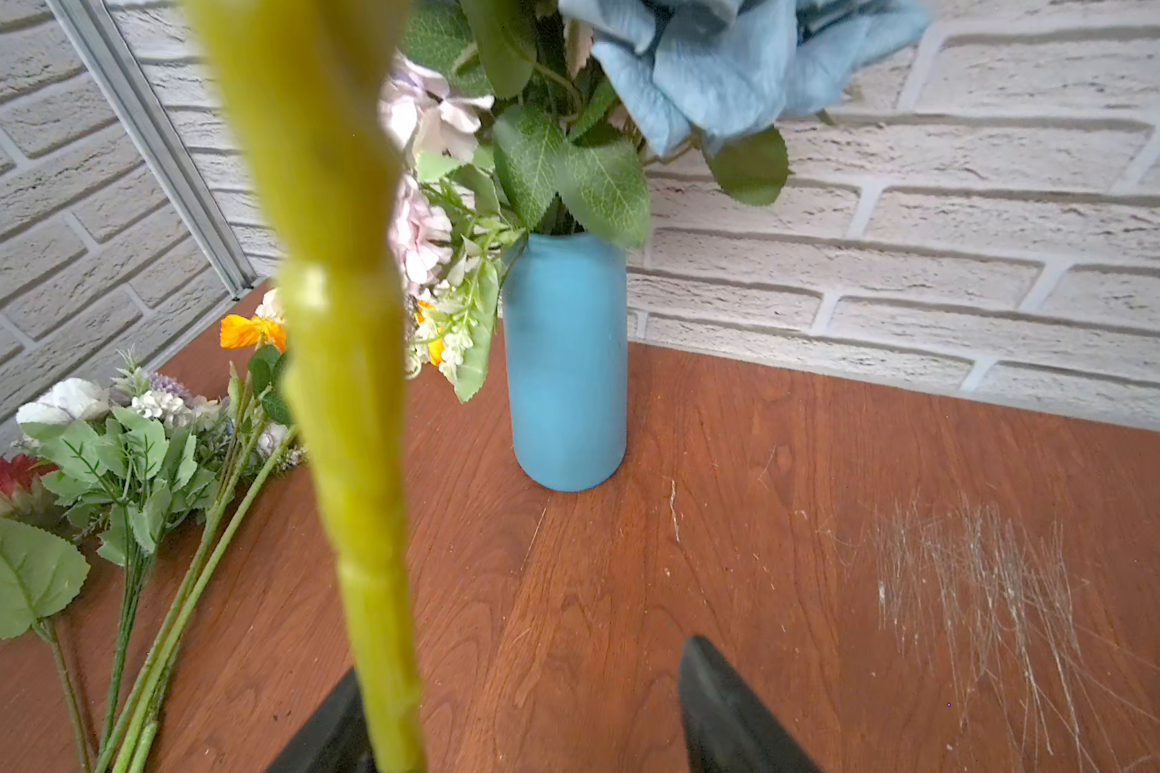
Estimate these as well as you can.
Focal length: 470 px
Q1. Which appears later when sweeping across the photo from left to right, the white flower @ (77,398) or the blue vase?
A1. the blue vase

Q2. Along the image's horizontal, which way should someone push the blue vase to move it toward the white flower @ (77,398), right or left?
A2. left

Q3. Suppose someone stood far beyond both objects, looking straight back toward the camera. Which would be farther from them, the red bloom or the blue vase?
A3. the blue vase

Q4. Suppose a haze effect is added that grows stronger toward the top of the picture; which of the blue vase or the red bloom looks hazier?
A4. the blue vase

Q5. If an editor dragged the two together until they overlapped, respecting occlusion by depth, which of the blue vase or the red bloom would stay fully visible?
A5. the blue vase

